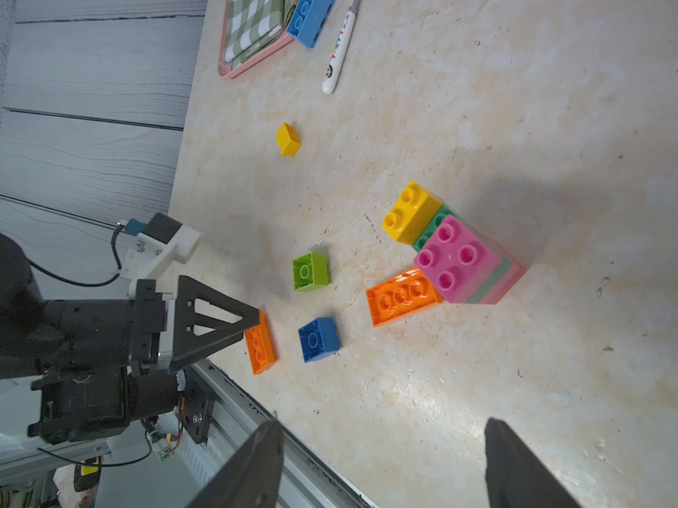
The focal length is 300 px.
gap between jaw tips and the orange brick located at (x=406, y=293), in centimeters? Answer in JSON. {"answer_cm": 14.9}
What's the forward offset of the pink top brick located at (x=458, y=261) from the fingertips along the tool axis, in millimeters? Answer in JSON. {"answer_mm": 72}
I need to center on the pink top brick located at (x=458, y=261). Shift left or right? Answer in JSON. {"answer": "right"}
